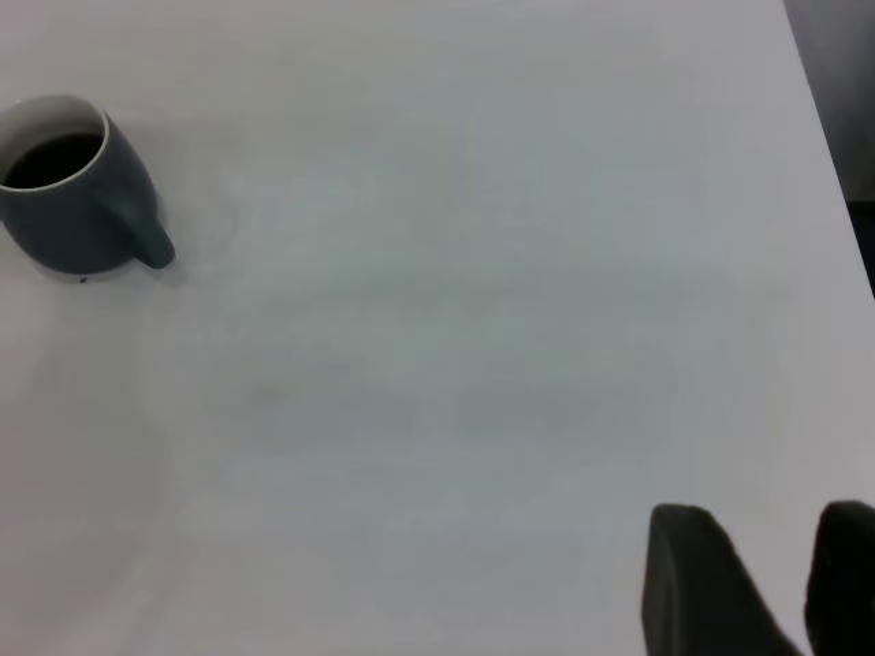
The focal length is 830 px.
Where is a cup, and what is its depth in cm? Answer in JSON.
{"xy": [69, 207], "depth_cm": 50.1}
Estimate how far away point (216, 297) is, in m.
0.550
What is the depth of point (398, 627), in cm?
44.9
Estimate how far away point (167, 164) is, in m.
0.604
